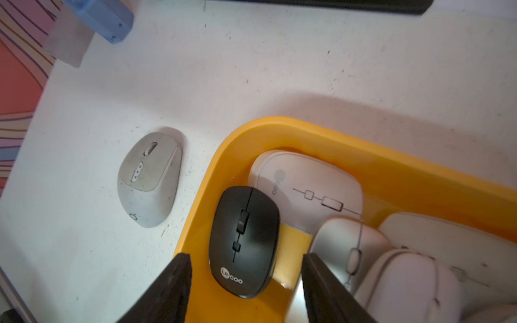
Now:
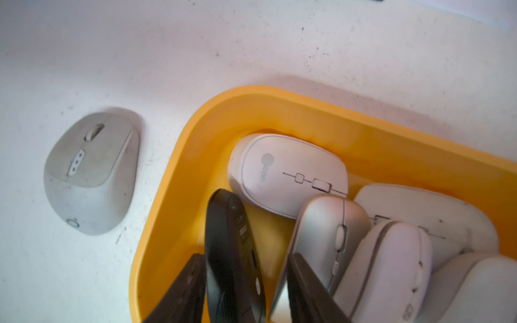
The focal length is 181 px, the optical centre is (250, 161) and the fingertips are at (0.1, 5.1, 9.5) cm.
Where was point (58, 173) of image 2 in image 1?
[126, 179]
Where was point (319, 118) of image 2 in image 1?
[331, 142]
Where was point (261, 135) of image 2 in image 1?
[276, 153]
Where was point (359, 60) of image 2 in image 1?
[389, 81]
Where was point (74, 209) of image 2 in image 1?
[134, 207]
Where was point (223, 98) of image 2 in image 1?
[247, 128]
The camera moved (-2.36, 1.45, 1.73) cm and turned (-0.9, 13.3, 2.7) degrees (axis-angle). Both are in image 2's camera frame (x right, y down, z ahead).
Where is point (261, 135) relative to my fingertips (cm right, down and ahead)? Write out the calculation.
Same point in image 1: (276, 153)
Lens distortion: small
With the camera's turn undone = (276, 153) rotated by (0.9, -13.3, -2.7) degrees = (233, 150)
Shift in x = 233 − 261 = -28 px
Pixels from centre = 233 − 250 = -17 px
Depth = (focal length × move right − pixels from centre × move ahead) ÷ shift = (181 × (-2.36) − (-17) × 1.73) ÷ (-28) = (-427.16 − (-29.41)) ÷ (-28) = -397.75 ÷ (-28) = 14.2 cm
Right of the camera = (x − centre x) × depth ÷ focal length = (261 − 250) × 14.2 ÷ 181 = 0.9 cm
Down from the camera = (y − centre y) × depth ÷ focal length = (135 − 161) × 14.2 ÷ 181 = -2.0 cm
From the fingertips = (right, down, depth) − fingertips = (0.9, -2.0, 14.2) − (0.1, 5.1, 9.5) = (0.8, -7.1, 4.7) cm
Between the fingers? no
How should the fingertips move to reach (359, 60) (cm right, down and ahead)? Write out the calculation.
Same point in image 1: (389, 81)
Lens distortion: small
With the camera's turn undone = (389, 81) rotated by (0.9, -13.3, -2.7) degrees = (329, 83)
Shift in x = 329 − 359 = -30 px
Pixels from centre = 329 − 250 = 79 px
Depth = (focal length × move right − pixels from centre × move ahead) ÷ shift = (181 × (-2.36) − 79 × 1.73) ÷ (-30) = (-427.16 − 136.67) ÷ (-30) = -563.83 ÷ (-30) = 18.8 cm
Right of the camera ≈ 11.4 cm
Down from the camera ≈ -9.8 cm
From the fingertips = (right, down, depth) − fingertips = (11.4, -9.8, 18.8) − (0.1, 5.1, 9.5) = (11.3, -14.9, 9.3) cm
Between the fingers? no
